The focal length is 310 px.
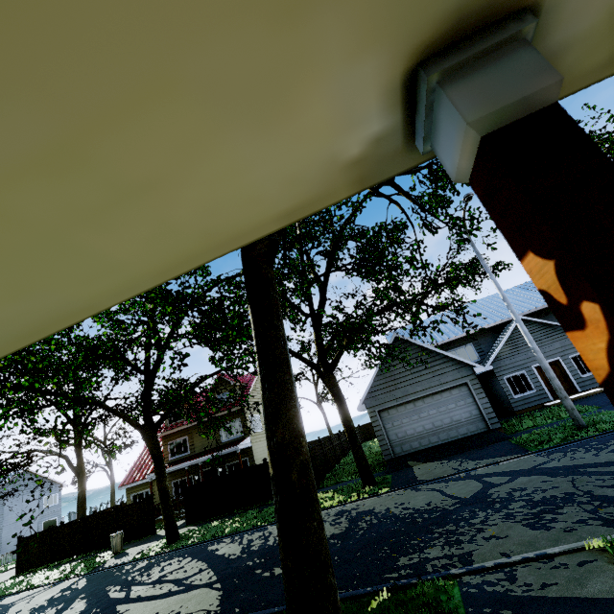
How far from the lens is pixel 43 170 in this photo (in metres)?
0.57

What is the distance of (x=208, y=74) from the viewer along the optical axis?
51cm

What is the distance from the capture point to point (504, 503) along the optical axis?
752 centimetres

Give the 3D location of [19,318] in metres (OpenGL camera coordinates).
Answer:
(-0.90, -0.04, -0.96)

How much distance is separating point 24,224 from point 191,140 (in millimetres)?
415

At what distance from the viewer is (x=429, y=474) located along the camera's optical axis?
492 inches

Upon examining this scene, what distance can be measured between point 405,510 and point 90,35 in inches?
450

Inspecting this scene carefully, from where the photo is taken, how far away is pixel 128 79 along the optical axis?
1.59 ft

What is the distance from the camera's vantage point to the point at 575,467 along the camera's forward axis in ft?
27.3

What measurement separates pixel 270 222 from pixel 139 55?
18.5 inches

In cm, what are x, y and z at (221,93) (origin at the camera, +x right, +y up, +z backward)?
(-15, 38, -54)

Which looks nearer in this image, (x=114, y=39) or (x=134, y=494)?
(x=114, y=39)

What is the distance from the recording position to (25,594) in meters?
14.6

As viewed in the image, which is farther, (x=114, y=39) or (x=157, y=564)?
(x=157, y=564)

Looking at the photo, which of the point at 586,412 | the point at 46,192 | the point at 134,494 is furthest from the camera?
the point at 134,494

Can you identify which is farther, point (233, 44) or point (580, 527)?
point (580, 527)

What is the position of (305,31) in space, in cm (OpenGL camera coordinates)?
(0, 45, -50)

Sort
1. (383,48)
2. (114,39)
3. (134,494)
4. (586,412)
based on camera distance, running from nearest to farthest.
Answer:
(114,39)
(383,48)
(586,412)
(134,494)

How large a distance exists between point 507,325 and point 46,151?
2740cm

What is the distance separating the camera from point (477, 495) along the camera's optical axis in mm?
8594

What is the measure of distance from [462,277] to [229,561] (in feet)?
55.4

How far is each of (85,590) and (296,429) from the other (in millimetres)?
13951

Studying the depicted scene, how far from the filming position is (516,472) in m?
9.48
